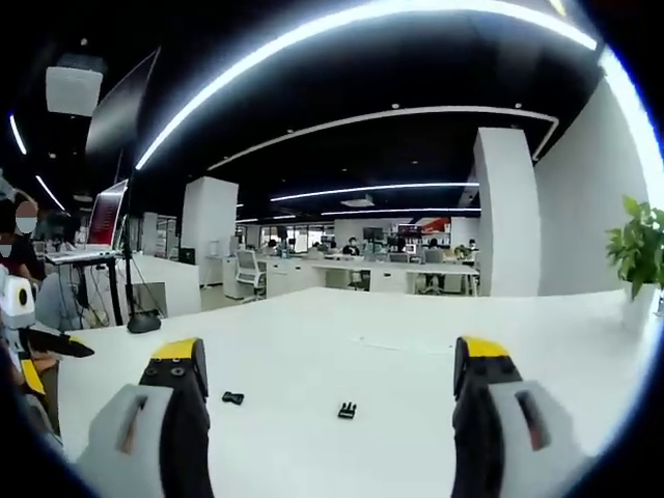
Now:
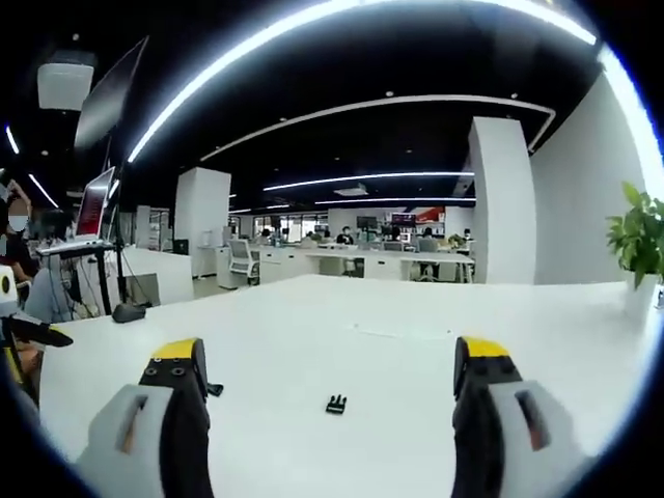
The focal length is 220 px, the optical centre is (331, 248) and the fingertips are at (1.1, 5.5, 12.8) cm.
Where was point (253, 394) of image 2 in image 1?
[268, 402]
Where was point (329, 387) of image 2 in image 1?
[337, 395]
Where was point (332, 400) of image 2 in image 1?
[343, 407]
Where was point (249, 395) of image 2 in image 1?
[260, 403]
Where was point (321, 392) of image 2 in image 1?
[329, 400]
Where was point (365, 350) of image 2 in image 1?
[371, 362]
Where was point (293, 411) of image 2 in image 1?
[305, 417]
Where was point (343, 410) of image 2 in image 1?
[353, 415]
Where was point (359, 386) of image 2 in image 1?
[366, 394]
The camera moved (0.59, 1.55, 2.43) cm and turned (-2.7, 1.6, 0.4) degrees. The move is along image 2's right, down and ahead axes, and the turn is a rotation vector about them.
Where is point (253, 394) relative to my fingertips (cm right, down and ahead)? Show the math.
Match in image 1: (268, 402)
Lens distortion: too large to triangulate
Estimated depth: about 21.2 cm
Right of the camera: about -9.5 cm
Down from the camera: about 17.9 cm
Offset = (right, down, depth) - fingertips = (-9.5, 17.9, 21.2) - (1.1, 5.5, 12.8) = (-10.6, 12.4, 8.4) cm
Would the fingertips close on that exact spot? no
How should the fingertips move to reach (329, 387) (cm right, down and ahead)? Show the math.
Match in image 1: (337, 395)
Lens distortion: too large to triangulate
Estimated depth: about 24.0 cm
Right of the camera: about -0.3 cm
Down from the camera: about 17.8 cm
Offset = (right, down, depth) - fingertips = (-0.3, 17.8, 24.0) - (1.1, 5.5, 12.8) = (-1.4, 12.3, 11.2) cm
Would the fingertips close on that exact spot? no
